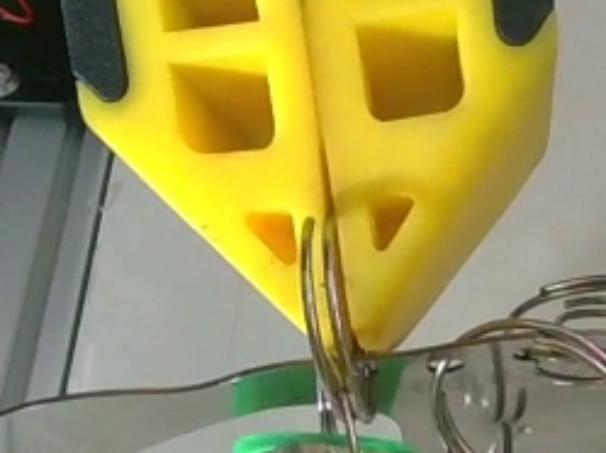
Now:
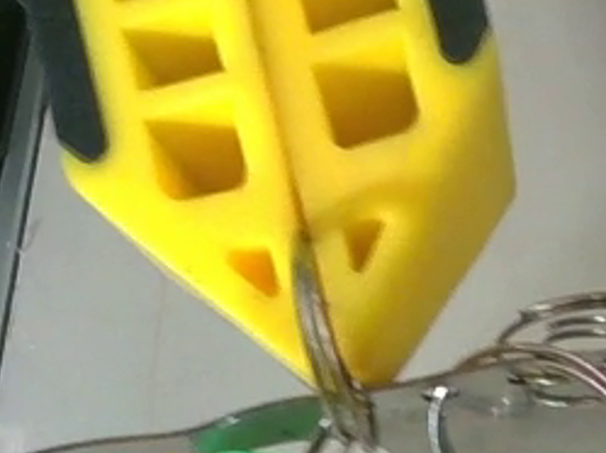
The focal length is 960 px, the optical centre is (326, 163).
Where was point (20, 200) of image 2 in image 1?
[104, 158]
